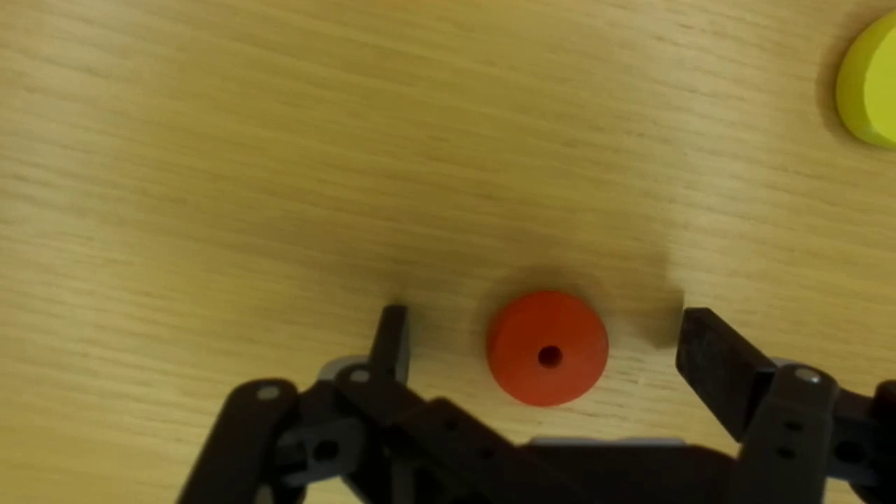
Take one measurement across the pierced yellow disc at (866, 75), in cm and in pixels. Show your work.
Real span ≈ 3.0 cm
Opposite edges: (866, 29), (866, 141)
Span in the image = 141 - 29 = 112 px
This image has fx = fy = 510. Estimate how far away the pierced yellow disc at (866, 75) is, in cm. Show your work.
Distance from the camera = focal length * real span / span in the image = 510 * 3.0 / 112 = 13.7 cm
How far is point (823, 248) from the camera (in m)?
0.16
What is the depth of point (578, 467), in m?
0.09
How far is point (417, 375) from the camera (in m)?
0.17
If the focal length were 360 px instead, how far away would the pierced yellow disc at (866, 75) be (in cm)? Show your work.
Distance from the camera = focal length * real span / span in the image = 360 * 3.0 / 112 = 9.6 cm
